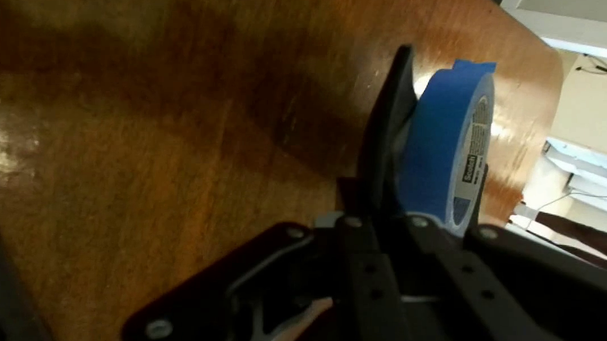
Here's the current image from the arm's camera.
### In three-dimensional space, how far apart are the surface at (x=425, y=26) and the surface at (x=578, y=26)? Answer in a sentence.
A straight line from the surface at (x=425, y=26) to the surface at (x=578, y=26) would be 198.9 cm long.

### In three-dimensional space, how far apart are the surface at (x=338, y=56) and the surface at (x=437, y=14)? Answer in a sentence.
A straight line from the surface at (x=338, y=56) to the surface at (x=437, y=14) would be 10.5 cm long.

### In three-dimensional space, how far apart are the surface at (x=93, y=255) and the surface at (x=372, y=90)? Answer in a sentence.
A straight line from the surface at (x=93, y=255) to the surface at (x=372, y=90) would be 20.4 cm long.

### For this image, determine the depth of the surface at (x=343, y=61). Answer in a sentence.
Along the camera's viewing axis, the surface at (x=343, y=61) is 26.1 cm out.

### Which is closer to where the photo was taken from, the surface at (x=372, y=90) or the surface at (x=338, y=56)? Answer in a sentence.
Between the surface at (x=338, y=56) and the surface at (x=372, y=90), the nearer to the camera turns out to be the surface at (x=338, y=56).

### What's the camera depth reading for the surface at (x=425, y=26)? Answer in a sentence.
From the viewpoint of this photo, the surface at (x=425, y=26) is 30.7 cm away.

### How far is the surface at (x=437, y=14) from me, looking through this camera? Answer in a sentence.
Relative to the camera, the surface at (x=437, y=14) sits at a depth of 31.0 cm.

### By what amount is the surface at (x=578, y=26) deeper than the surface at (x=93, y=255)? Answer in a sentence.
The surface at (x=578, y=26) is more remote from the camera than the surface at (x=93, y=255) by 167.2 cm.

